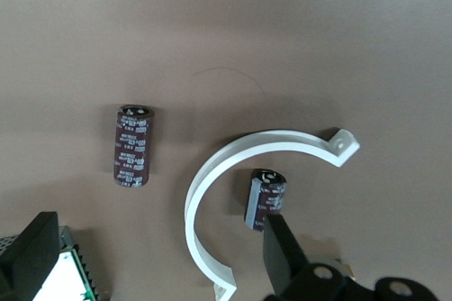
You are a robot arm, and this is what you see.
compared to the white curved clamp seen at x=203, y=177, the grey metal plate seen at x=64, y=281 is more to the left in this shot.
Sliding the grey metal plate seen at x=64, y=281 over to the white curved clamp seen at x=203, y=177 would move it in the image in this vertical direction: up.
